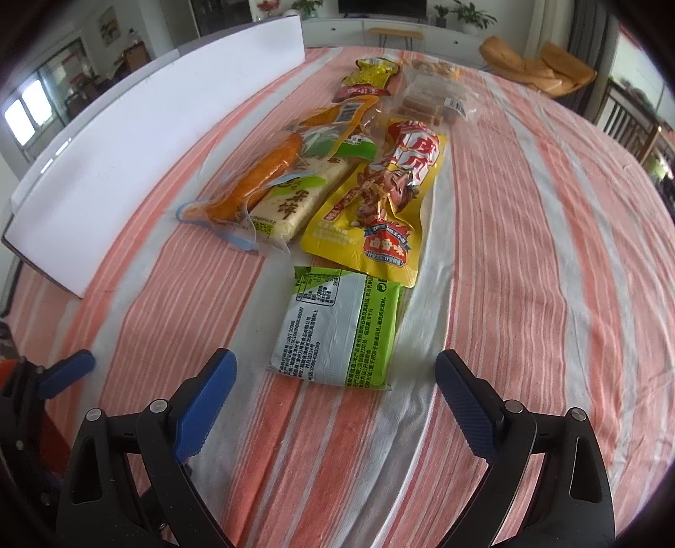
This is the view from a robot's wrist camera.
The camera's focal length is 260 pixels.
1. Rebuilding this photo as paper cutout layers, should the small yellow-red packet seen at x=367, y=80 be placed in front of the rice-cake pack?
No
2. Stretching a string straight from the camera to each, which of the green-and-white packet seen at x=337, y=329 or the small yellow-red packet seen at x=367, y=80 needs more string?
The small yellow-red packet
